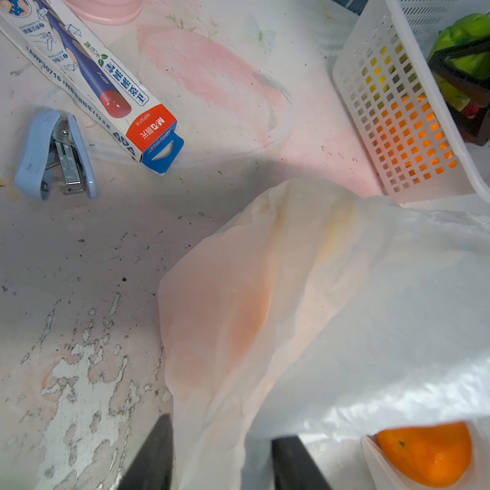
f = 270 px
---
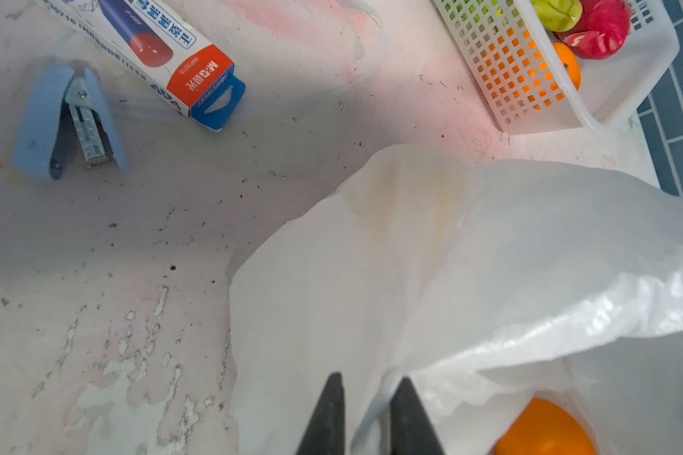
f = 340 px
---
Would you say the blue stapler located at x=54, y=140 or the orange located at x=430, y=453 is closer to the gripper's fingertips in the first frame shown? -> The blue stapler
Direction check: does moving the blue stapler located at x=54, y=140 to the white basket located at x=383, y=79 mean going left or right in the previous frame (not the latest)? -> Right
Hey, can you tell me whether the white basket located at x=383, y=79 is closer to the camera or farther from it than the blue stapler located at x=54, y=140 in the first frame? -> Farther
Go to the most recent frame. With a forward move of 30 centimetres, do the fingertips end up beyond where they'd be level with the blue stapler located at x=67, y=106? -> Yes
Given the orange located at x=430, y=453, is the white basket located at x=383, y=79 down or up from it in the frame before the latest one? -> Up
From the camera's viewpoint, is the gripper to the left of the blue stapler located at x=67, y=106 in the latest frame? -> No
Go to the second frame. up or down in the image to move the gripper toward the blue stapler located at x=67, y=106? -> Up
